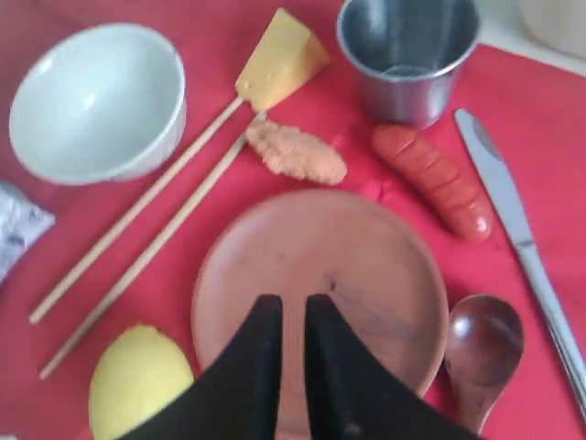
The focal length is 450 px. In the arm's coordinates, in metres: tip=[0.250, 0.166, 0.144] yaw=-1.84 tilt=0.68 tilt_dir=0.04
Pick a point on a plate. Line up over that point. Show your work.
Plate: pixel (320, 276)
Spot straight below the gripper: (351, 333)
Error right in the image ≈ -0.018 m
Error up in the image ≈ 0.034 m
Image right, in the arm's axes = (cos(yaw), sin(yaw)) = (cos(-1.84), sin(-1.84)) = (-0.266, -0.964)
Image up, in the arm's axes = (-sin(yaw), cos(yaw)) = (0.964, -0.266)
Move = error right · image right + error up · image up = -0.018 · (-0.266, -0.964) + 0.034 · (0.964, -0.266) = (0.038, 0.008) m
Goal = tip + move = (0.250, 0.166) + (0.038, 0.008) = (0.288, 0.174) m
Distance to move = √(0.038² + 0.008²) = 0.039 m
Lined up already (within 0.02 m)? 0.039 ≥ 0.02, so no
